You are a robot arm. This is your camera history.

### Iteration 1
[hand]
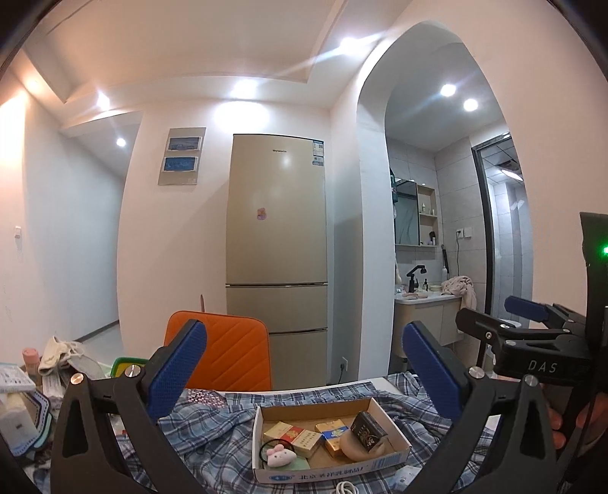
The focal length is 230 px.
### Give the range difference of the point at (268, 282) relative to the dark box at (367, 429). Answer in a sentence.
The camera's distance to the point at (268, 282) is greater than its distance to the dark box at (367, 429) by 85.5 cm.

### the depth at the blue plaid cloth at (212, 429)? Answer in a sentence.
From where the picture was taken, the blue plaid cloth at (212, 429) is about 31.4 cm away.


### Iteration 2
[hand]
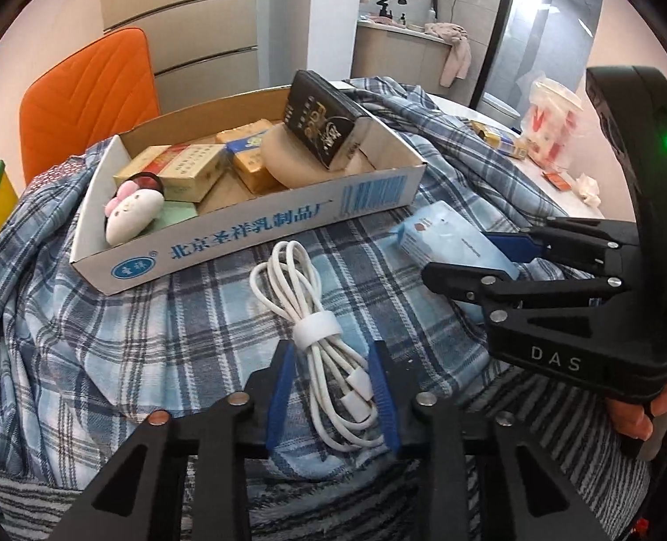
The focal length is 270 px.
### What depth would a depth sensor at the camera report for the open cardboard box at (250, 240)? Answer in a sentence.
The open cardboard box at (250, 240) appears at a camera distance of 16.0 cm.

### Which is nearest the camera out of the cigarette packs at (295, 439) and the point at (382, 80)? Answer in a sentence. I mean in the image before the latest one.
When the cigarette packs at (295, 439) and the point at (382, 80) are compared by distance to the camera, the closer is the cigarette packs at (295, 439).

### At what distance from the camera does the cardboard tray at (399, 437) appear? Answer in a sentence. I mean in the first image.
Judging by eye, the cardboard tray at (399, 437) is 27.6 cm from the camera.

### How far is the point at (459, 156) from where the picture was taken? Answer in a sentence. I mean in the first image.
Relative to the camera, the point at (459, 156) sits at a depth of 178.5 cm.

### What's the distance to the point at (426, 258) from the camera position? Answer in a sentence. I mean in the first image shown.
The point at (426, 258) sits 199.5 cm from the camera.

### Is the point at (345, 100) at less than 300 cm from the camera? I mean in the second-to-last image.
yes

